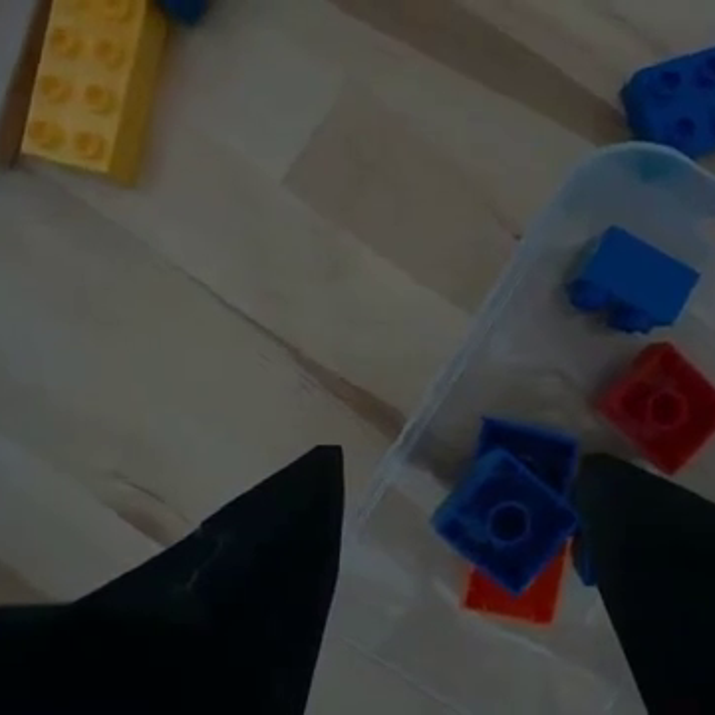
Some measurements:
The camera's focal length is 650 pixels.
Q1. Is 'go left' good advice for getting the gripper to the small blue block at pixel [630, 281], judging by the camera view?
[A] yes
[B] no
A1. [B]

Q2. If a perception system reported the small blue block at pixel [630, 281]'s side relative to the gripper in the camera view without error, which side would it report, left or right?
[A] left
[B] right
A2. [B]

